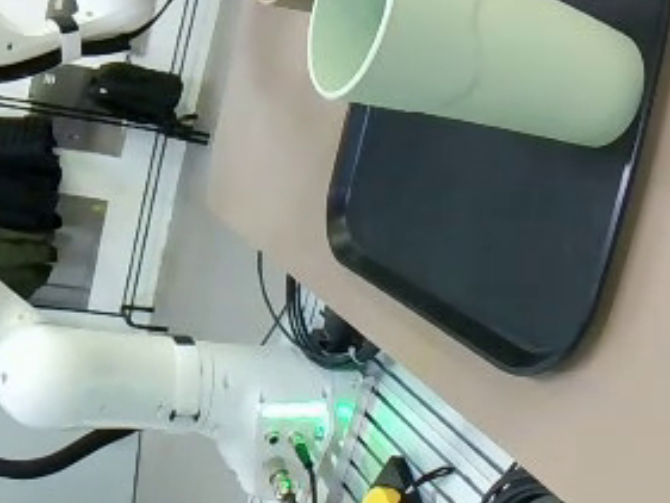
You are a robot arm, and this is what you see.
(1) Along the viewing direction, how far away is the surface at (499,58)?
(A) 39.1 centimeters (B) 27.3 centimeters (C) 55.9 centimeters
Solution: A
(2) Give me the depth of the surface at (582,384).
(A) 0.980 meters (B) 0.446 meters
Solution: B
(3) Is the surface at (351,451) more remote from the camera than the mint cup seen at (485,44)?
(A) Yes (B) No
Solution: A
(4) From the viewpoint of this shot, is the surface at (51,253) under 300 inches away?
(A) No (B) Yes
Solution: B
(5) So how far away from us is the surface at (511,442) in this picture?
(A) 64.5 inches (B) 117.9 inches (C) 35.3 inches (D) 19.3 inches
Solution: D
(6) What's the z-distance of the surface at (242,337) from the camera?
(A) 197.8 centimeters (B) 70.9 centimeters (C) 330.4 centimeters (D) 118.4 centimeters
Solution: C
